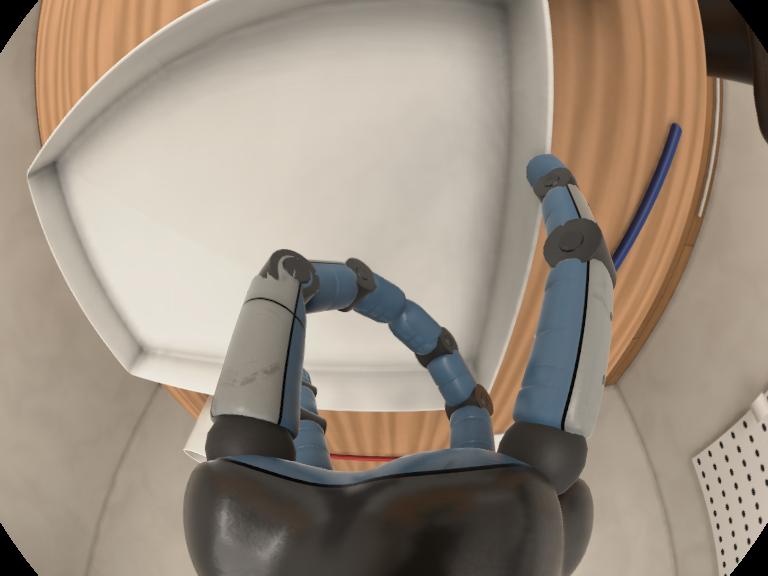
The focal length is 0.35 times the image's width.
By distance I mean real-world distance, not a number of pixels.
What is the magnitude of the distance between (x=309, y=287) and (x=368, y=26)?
155 mm

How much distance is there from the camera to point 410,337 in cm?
12.0

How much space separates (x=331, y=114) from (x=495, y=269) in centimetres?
15.8

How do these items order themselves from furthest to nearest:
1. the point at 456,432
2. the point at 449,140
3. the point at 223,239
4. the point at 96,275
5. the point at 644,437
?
the point at 644,437
the point at 96,275
the point at 223,239
the point at 449,140
the point at 456,432

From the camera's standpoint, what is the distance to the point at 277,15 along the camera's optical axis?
0.094 m

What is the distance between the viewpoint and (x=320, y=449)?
10.1cm

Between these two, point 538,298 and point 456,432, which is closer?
point 456,432

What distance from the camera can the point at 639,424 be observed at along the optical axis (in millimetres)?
1235

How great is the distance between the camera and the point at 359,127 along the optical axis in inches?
5.69

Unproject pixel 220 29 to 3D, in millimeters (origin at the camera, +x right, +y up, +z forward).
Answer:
(-99, 157, 88)

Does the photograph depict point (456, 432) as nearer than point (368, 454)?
Yes

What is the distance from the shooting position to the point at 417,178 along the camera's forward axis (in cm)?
16.3

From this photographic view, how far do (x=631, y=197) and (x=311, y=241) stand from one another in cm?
27.2

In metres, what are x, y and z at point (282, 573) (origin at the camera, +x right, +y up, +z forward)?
(-0.014, -0.038, 0.020)

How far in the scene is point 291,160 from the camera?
6.18 inches

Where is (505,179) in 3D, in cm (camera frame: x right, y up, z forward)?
(8.0, 7.1, 15.6)

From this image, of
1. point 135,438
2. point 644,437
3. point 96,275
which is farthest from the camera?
point 135,438

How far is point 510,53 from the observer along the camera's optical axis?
10.5cm

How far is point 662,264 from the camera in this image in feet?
0.613

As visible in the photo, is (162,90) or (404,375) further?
(404,375)

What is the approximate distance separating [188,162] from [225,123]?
0.046m

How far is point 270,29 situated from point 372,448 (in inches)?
22.02

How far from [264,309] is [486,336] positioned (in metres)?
0.203
